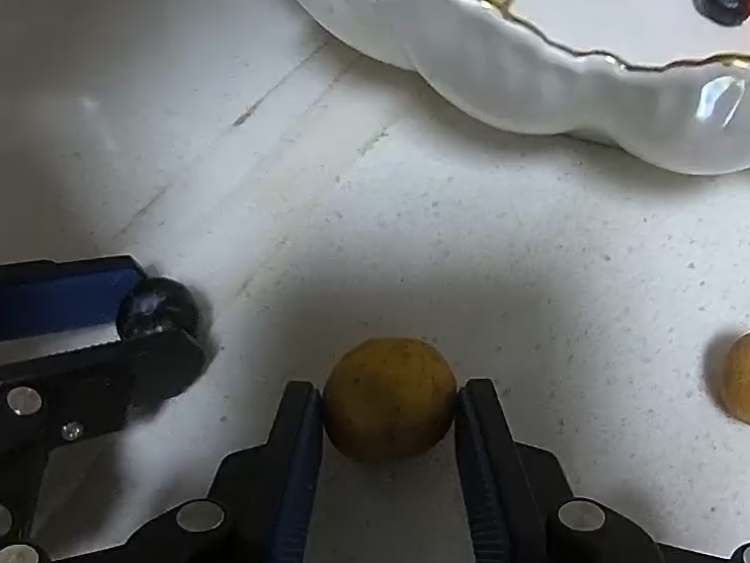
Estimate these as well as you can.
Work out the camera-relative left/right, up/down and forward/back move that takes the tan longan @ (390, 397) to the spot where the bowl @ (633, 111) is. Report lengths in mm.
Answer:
52 right / 57 up / 11 forward
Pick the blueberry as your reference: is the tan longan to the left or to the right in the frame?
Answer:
left
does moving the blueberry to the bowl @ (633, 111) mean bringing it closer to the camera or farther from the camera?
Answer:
closer
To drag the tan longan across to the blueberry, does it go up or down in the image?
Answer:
up
